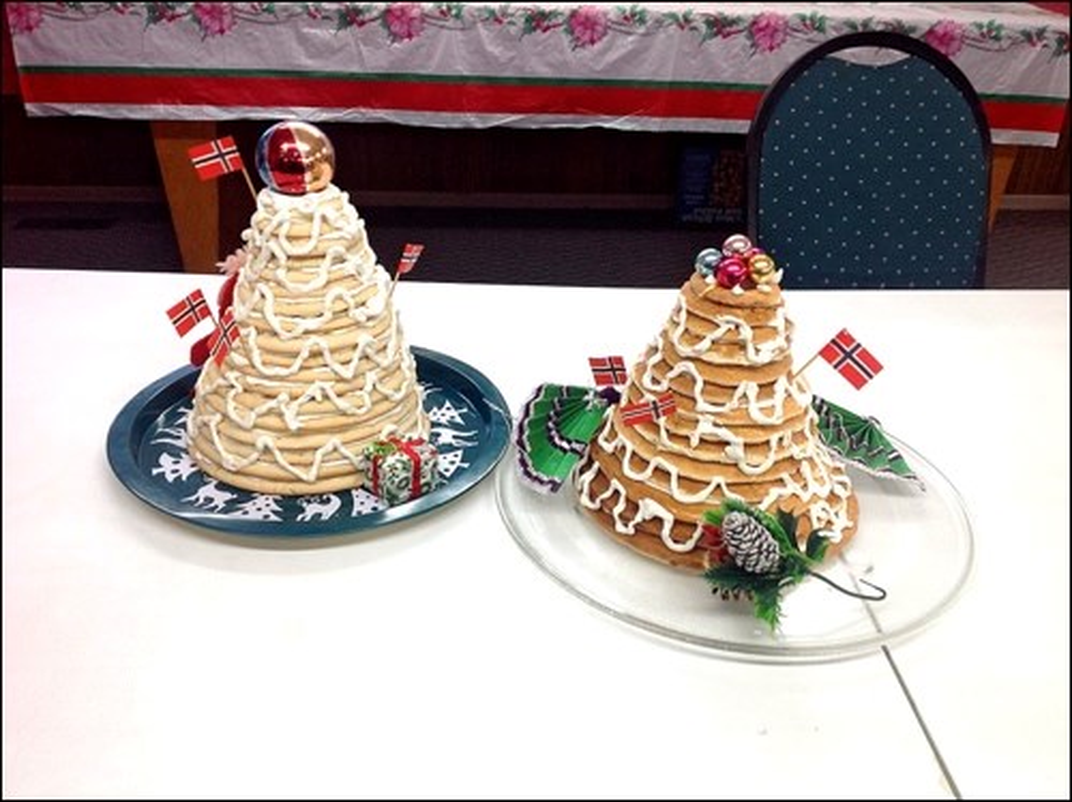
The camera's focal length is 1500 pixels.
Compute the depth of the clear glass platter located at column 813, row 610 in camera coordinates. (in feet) 3.8 feet
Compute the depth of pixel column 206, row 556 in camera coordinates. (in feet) 3.9 feet
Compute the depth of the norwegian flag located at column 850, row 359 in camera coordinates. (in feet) 3.9 feet
